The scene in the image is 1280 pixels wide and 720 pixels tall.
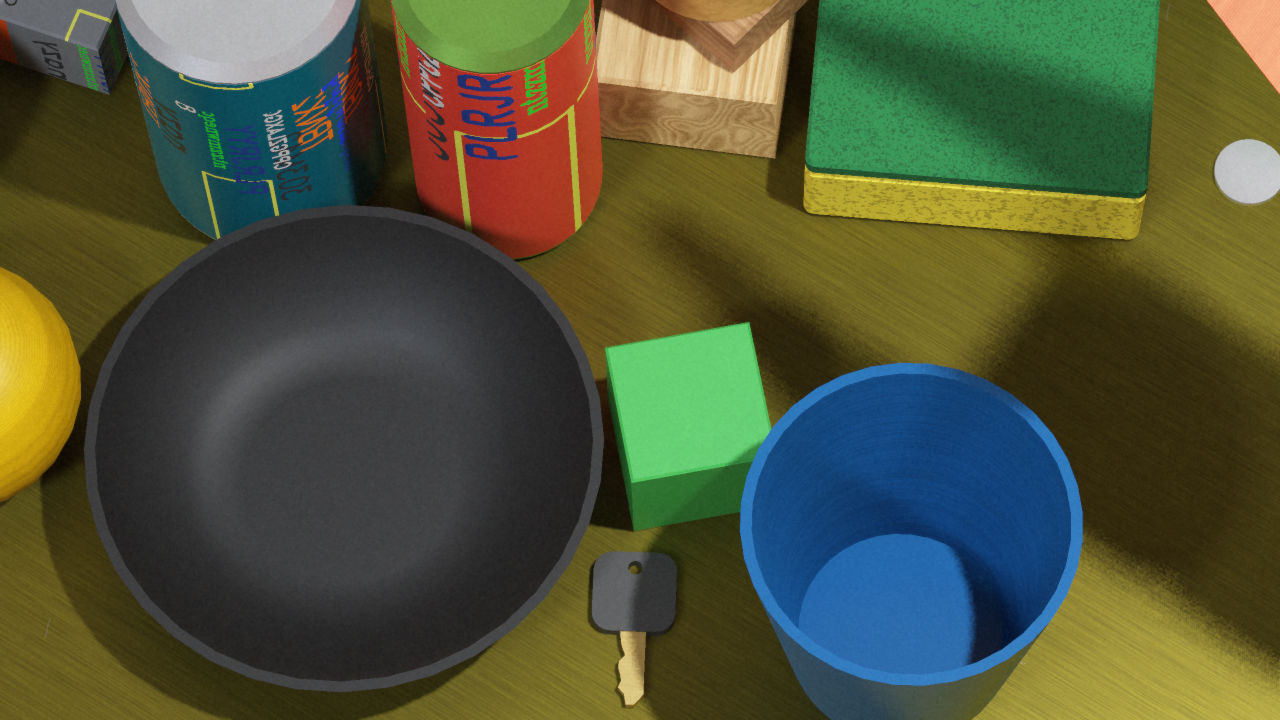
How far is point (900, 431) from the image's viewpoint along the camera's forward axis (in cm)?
139.2

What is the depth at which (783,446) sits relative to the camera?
1.365m

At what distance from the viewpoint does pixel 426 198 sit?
1.463 m

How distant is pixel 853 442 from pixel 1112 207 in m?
0.117

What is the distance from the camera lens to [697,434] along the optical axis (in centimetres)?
141.5

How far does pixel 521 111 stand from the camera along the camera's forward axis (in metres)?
1.381

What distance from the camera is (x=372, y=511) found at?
4.744 feet

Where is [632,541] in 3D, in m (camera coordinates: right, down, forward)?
(-0.002, 0.050, 1.446)

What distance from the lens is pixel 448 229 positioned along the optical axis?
1.447 metres

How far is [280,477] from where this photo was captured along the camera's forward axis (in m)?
1.450

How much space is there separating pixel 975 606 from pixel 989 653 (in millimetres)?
14

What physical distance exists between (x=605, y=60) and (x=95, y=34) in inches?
5.69

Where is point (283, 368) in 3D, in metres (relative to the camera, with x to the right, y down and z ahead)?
(-0.100, 0.002, 1.462)

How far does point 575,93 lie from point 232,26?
9.4 centimetres

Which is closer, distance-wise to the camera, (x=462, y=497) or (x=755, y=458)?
(x=755, y=458)

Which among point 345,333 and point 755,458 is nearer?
point 755,458
